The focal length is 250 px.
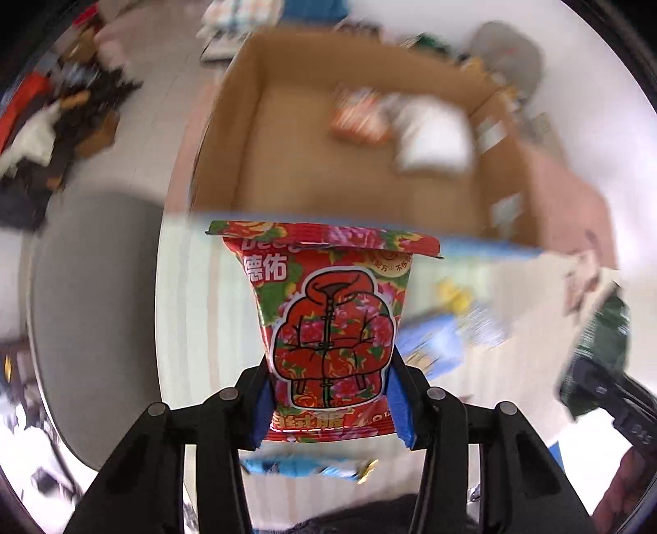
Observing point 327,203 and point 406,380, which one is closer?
point 406,380

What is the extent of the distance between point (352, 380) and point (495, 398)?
0.32 meters

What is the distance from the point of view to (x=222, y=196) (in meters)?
0.21

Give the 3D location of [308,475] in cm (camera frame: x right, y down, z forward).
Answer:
(-2.4, 23.3, 23.3)

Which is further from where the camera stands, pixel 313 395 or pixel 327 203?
pixel 327 203

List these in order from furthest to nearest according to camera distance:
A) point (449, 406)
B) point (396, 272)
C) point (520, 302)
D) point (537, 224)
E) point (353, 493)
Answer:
point (520, 302), point (353, 493), point (537, 224), point (396, 272), point (449, 406)

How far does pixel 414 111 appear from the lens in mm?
229

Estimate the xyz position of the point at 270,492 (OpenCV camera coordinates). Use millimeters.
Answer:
(-74, 271, 228)

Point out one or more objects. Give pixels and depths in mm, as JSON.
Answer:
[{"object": "orange-red packet", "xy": [357, 119], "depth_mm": 227}, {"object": "blue packet", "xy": [435, 349], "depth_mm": 237}, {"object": "pale striped tabletop", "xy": [197, 329], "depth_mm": 231}, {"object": "open brown cardboard box", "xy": [246, 123], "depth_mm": 239}]

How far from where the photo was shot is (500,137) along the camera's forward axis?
23.7 cm

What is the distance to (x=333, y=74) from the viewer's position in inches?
9.78

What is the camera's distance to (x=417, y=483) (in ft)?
0.83

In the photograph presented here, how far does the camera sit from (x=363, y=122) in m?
0.23

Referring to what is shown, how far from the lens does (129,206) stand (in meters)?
0.23

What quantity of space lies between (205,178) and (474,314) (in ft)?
1.05

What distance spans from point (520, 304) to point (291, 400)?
13.75 inches

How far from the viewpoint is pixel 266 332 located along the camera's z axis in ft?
0.28

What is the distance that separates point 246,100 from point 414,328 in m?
0.32
